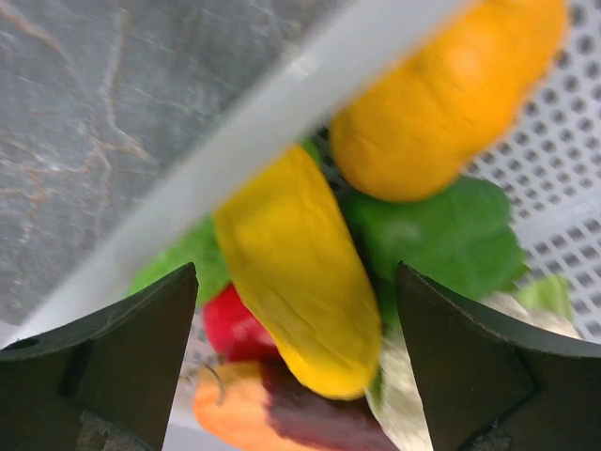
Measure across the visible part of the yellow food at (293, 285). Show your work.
Actual size ~ 4.6 cm
Endpoints: (246, 305), (359, 258)
Apparent size = sqrt((359 - 246)**2 + (305 - 258)**2) = 122 px
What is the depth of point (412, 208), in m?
0.152
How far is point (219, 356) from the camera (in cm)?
18.9
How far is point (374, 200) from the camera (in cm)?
15.6
